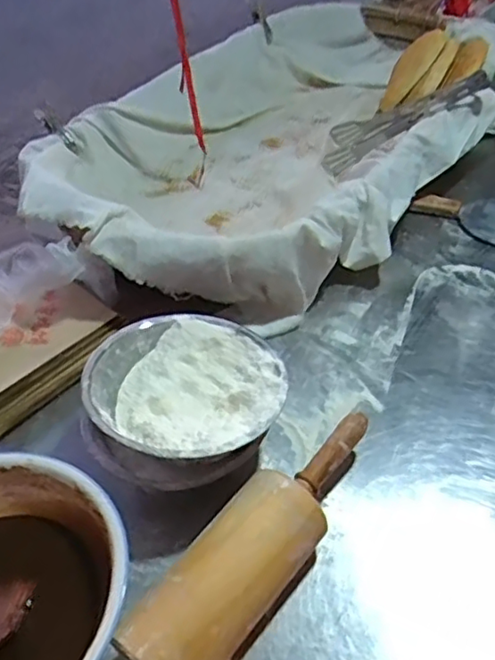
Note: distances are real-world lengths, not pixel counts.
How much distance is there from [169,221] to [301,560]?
593mm

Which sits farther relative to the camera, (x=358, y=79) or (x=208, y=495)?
(x=358, y=79)

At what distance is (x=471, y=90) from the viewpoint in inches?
35.24

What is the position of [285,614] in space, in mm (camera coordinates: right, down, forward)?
(33, 246, 553)

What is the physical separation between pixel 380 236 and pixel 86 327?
1.231ft

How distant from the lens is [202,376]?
65.8 cm

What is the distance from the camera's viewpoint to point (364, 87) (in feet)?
3.668

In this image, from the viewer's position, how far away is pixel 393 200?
2.726ft

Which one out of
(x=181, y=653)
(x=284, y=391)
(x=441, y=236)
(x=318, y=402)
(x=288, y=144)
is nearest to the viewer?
(x=181, y=653)

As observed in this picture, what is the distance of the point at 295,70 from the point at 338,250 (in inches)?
21.53

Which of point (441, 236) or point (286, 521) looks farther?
point (441, 236)

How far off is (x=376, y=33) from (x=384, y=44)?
31 mm

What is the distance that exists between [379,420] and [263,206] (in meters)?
0.398

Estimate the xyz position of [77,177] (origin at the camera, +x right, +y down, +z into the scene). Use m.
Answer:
(-0.249, -0.224, 0.944)

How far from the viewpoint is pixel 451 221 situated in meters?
0.893

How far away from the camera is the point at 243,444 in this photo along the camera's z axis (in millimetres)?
553

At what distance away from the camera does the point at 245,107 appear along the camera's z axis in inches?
43.28

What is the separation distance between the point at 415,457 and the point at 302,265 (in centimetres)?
24.8

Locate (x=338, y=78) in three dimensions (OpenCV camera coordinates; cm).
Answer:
(16.2, -44.6, 113.5)

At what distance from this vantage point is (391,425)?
0.681m

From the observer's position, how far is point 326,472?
592mm

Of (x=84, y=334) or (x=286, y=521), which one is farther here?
(x=84, y=334)

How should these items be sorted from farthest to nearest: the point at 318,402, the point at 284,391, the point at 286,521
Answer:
the point at 318,402 > the point at 284,391 > the point at 286,521
